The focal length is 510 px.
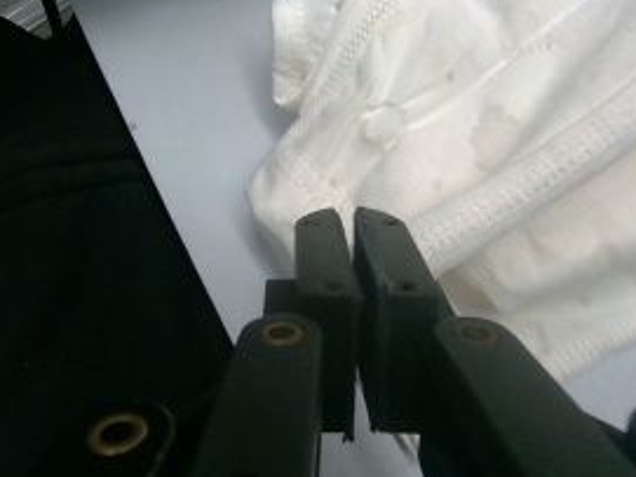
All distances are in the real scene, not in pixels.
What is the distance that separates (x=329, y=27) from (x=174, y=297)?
114 mm

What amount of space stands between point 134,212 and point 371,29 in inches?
4.77

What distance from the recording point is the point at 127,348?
19.0 centimetres

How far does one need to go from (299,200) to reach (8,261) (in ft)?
0.45

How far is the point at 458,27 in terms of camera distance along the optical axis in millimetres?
159

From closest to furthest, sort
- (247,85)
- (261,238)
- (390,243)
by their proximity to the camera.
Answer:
(390,243) < (261,238) < (247,85)

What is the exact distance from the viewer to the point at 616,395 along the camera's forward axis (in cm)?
14.2

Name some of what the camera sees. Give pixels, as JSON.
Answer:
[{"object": "white garment", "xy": [557, 144]}]

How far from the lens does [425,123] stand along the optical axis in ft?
0.51

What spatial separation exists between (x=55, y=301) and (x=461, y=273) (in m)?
0.16

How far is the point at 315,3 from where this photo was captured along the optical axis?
7.30 inches

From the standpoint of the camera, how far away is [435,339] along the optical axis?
0.07 meters

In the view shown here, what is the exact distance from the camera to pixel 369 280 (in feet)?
0.28

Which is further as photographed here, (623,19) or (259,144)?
(259,144)

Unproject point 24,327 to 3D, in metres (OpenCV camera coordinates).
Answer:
(-0.117, 0.035, 0.199)

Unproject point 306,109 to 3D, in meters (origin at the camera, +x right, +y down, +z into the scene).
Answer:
(-0.004, -0.043, 0.171)

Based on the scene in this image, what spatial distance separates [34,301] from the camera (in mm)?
202

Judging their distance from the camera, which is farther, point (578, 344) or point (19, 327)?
point (19, 327)
